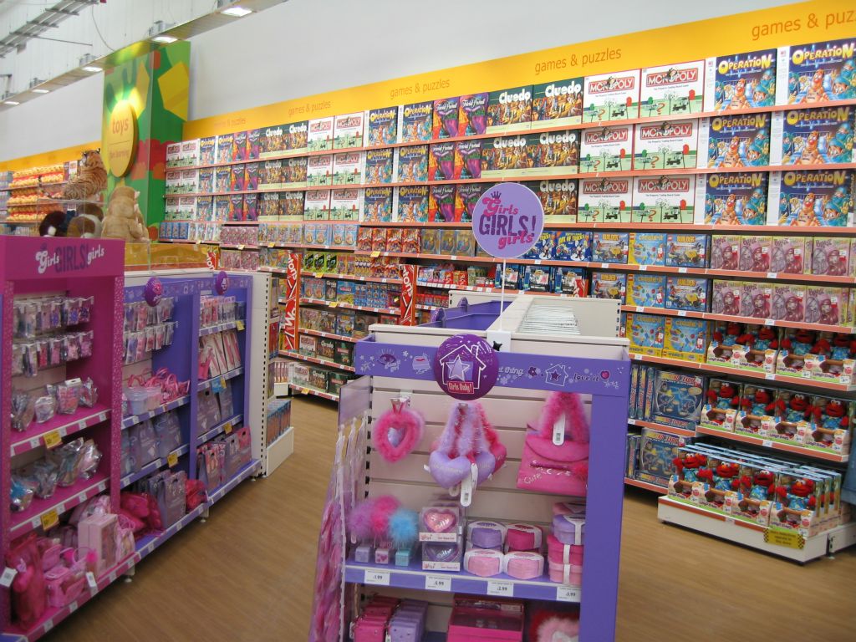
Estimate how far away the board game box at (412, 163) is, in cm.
697.7
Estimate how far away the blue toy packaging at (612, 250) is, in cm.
539.5
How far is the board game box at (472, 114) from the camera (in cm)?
629.7
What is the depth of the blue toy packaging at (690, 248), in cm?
497.7
